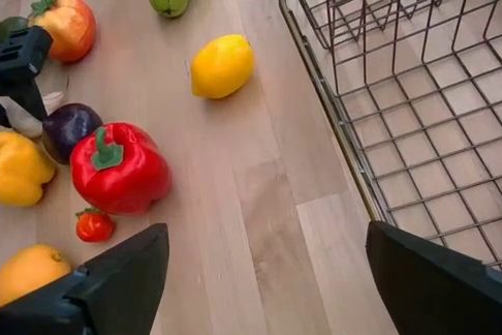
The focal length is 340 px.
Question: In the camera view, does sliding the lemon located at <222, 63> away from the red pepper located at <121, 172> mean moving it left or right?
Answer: right

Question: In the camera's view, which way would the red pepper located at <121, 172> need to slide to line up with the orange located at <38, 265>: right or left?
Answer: left

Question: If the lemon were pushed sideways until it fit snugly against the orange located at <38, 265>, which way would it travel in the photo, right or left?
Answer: left

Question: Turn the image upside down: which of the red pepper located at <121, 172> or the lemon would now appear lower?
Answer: the lemon

